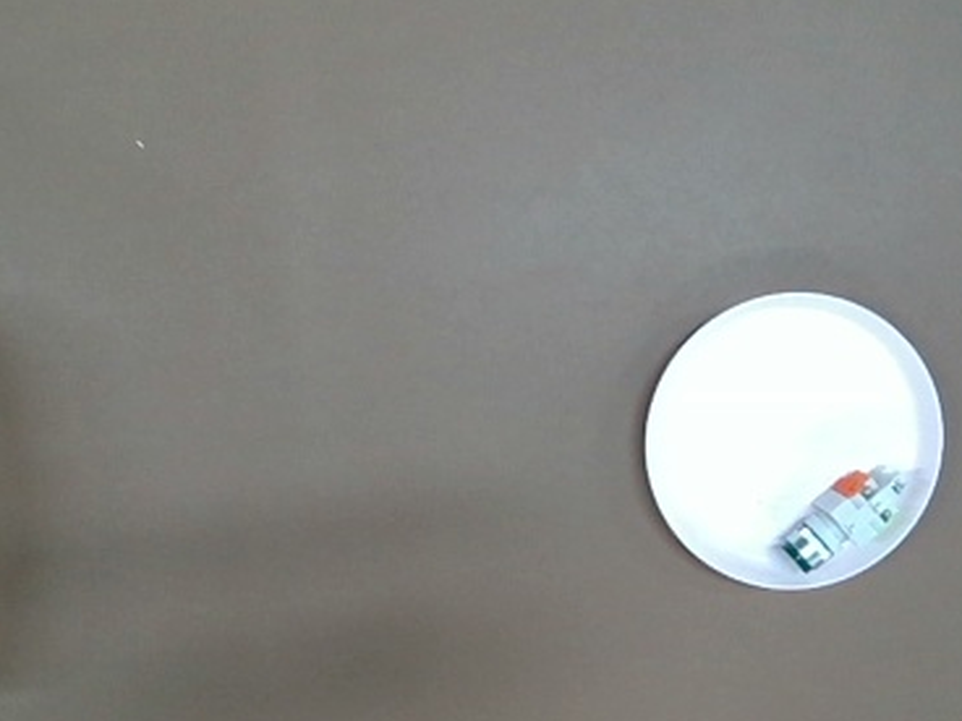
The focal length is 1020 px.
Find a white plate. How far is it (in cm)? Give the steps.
Pixel: (798, 390)
Edge pixels: (646, 441), (942, 441)
Span in the image = 942 - 646 = 296 px
Real span ≈ 18.5 cm
Depth = focal length * real span / span in the image = 1020 * 18.5 / 296 = 63.8 cm
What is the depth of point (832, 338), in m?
0.63
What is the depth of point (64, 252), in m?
0.63
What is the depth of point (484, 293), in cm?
63.1
